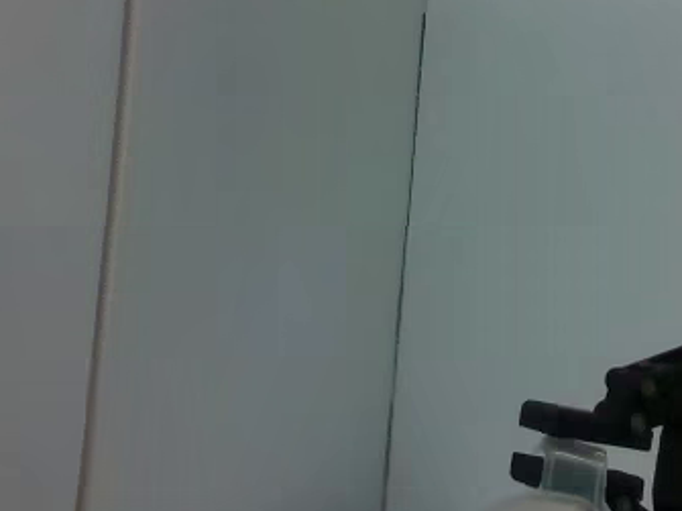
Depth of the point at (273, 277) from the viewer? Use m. 0.816 meters
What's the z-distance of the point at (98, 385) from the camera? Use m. 0.662 meters
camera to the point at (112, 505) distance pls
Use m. 0.681 meters
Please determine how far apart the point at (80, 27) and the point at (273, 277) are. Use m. 0.249 meters
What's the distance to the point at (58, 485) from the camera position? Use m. 0.640 meters
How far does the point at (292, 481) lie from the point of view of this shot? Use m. 0.858 meters
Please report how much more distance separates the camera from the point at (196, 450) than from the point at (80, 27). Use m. 0.127 meters
